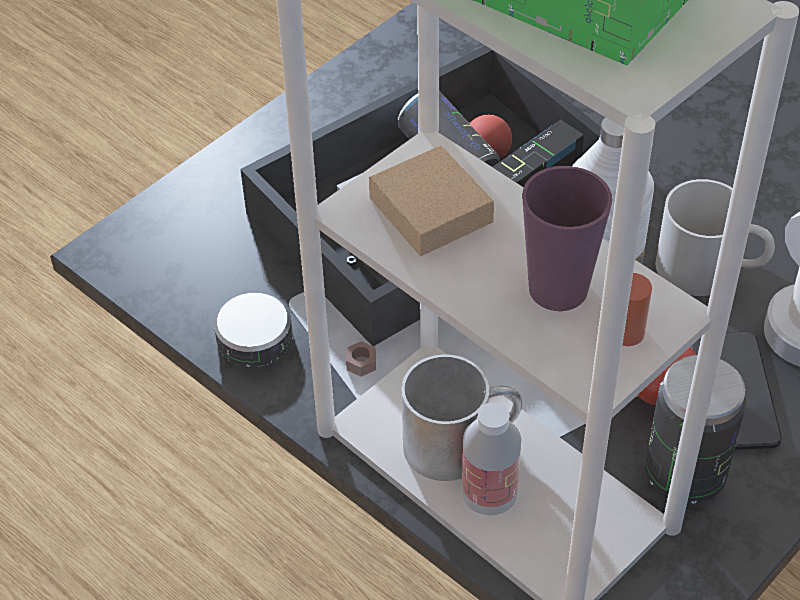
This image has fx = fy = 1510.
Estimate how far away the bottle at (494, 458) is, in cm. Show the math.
True size ≈ 5.4 cm
Endpoints: (463, 457), (519, 459)
Size in the image = sqrt((519 - 463)^2 + (459 - 457)^2) = 56 px
Distance = focal length * true size / size in the image = 1510 * 5.4 / 56 = 145.6 cm
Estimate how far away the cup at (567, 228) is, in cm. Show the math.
True size ≈ 12.3 cm
Endpoints: (567, 166), (567, 310)
Size in the image = 310 - 166 = 144 px
Distance = focal length * true size / size in the image = 1510 * 12.3 / 144 = 129.0 cm
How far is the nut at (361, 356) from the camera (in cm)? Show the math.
True size ≈ 3.9 cm
Endpoints: (361, 342), (361, 376)
Size in the image = 376 - 342 = 34 px
Distance = focal length * true size / size in the image = 1510 * 3.9 / 34 = 173.2 cm
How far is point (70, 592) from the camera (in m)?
2.37
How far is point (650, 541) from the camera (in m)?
1.50
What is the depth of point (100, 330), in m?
2.72
